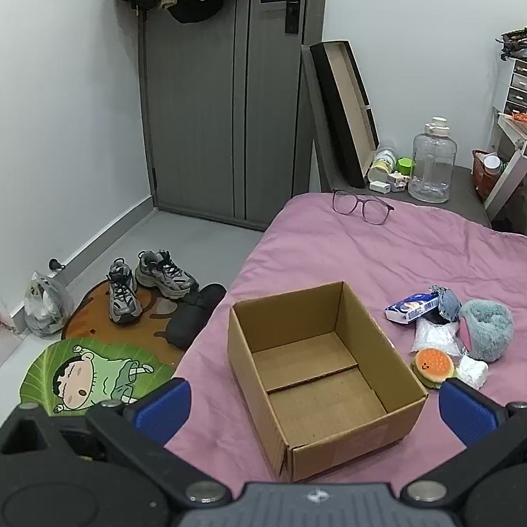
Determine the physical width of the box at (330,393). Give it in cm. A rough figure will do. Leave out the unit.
18
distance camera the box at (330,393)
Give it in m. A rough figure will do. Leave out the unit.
0.47
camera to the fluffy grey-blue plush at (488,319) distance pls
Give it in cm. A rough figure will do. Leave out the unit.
51
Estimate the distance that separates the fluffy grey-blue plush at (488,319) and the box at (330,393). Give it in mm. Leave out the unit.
251
